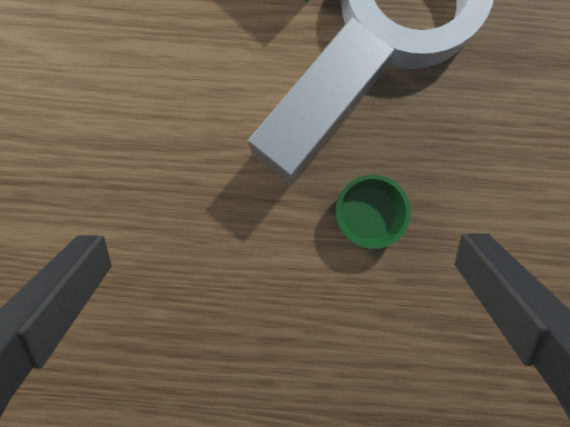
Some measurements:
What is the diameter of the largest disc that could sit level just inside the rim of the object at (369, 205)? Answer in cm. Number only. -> 4.8
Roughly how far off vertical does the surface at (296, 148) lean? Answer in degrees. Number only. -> 90
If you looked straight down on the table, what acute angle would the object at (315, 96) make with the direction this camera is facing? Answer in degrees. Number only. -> 41
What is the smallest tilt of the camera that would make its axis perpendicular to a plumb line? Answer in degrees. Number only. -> 85
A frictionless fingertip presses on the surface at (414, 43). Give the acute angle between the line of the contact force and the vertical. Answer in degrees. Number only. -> 0
